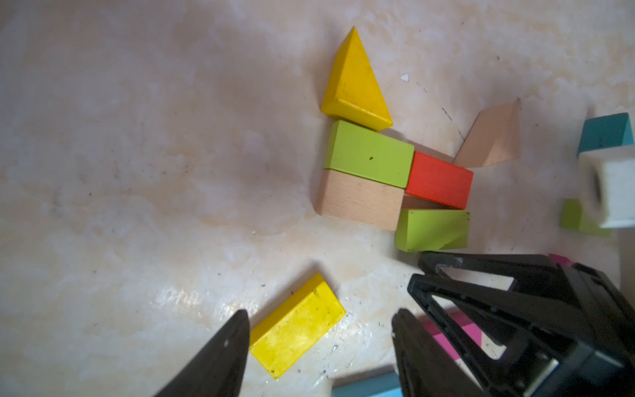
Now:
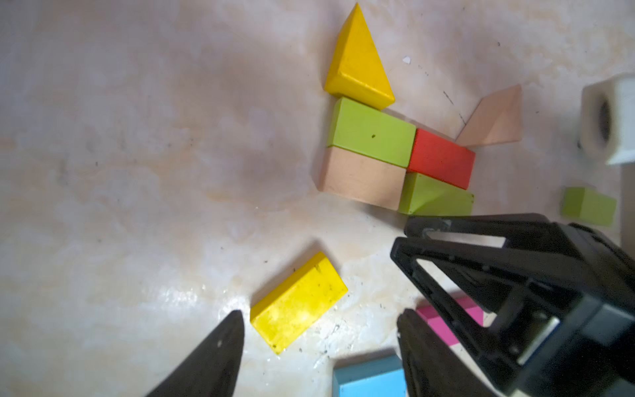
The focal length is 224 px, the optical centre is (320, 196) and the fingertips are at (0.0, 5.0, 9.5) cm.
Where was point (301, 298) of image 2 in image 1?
[299, 323]
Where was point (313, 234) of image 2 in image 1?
[311, 255]
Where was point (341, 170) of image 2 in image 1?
[338, 193]
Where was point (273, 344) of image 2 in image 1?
[271, 369]
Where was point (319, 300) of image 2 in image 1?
[318, 324]
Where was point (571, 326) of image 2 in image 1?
[569, 368]
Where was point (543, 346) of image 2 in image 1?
[545, 383]
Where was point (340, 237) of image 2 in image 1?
[338, 257]
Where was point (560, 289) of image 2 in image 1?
[559, 335]
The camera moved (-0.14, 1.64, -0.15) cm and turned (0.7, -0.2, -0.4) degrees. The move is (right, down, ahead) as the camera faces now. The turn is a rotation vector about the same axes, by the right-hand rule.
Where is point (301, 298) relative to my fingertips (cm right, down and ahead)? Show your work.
Same point in image 1: (299, 323)
Lens distortion: small
Corrected for the turn = (299, 323) rotated by (-0.7, 0.2, 0.4) degrees = (299, 326)
Disparity in y = 326 - 298 = 28 px
Pixels from centre = 326 - 196 = 130 px
Depth = (focal length * move down - pixels from centre * move ahead) / disparity = (224 * 1.64 - 130 * (-0.15)) / 28 = (367.36 - (-19.5)) / 28 = 386.86 / 28 = 13.8 cm
Right of the camera: about -1.2 cm
Down from the camera: about 5.9 cm
Offset = (right, down, depth) - fingertips = (-1.2, 5.9, 13.8) - (0.0, 5.0, 9.5) = (-1.2, 0.9, 4.3) cm
Between the fingers? no
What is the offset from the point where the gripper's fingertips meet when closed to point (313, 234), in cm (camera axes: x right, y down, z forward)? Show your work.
Same point in image 1: (311, 255)
Lens distortion: small
Corrected for the turn = (311, 255) rotated by (-0.7, 0.2, 0.4) degrees = (311, 258)
Disparity in y = 258 - 234 = 24 px
Pixels from centre = 258 - 196 = 62 px
Depth = (focal length * move down - pixels from centre * move ahead) / disparity = (224 * 1.64 - 62 * (-0.15)) / 24 = (367.36 - (-9.3)) / 24 = 376.66 / 24 = 15.7 cm
Right of the camera: about -0.6 cm
Down from the camera: about 2.5 cm
Offset = (right, down, depth) - fingertips = (-0.6, 2.5, 15.7) - (0.0, 5.0, 9.5) = (-0.6, -2.5, 6.2) cm
Between the fingers? no
